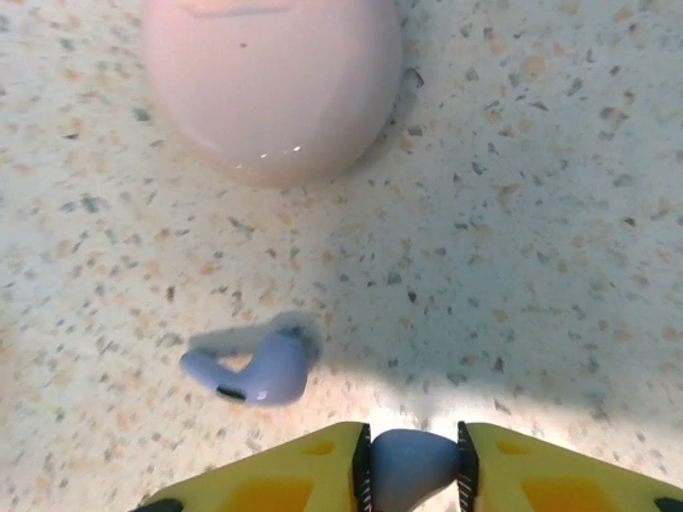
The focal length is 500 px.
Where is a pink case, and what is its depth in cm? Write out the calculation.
Position in the image: (272, 60)
Edge pixels: (147, 68), (400, 68)
Span in pixels = 400 - 147 = 253 px
Real span ≈ 4.7 cm
Depth = focal length · real span / span in pixels = 500 · 4.7 / 253 = 9.3 cm
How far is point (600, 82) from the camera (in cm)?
9.5
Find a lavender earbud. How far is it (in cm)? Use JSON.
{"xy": [412, 460], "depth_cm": 8.7}
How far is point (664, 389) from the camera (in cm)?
10.4
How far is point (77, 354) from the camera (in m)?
0.130
